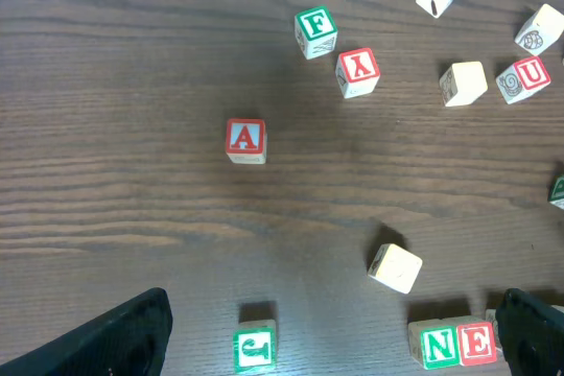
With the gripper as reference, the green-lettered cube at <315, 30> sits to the left.
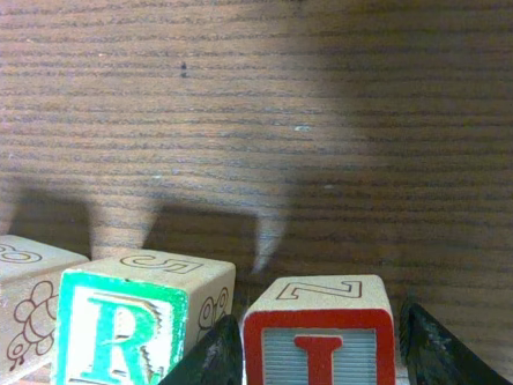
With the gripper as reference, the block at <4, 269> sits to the left.
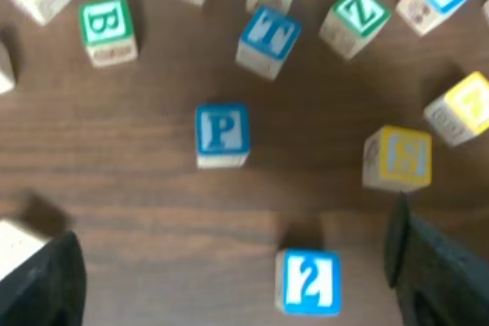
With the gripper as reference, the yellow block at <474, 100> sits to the right.
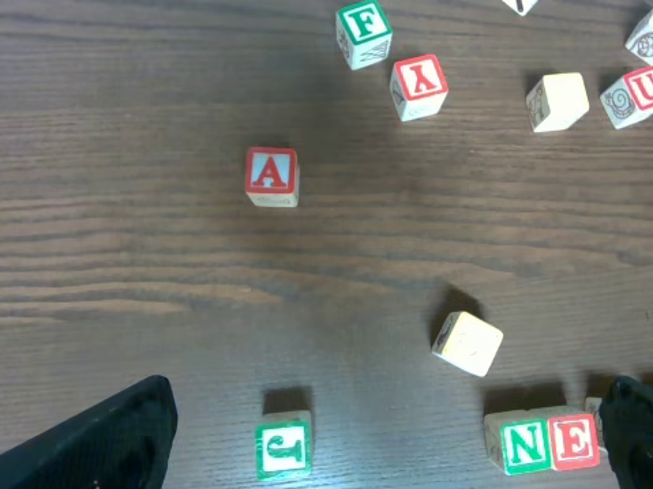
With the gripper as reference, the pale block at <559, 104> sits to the right.
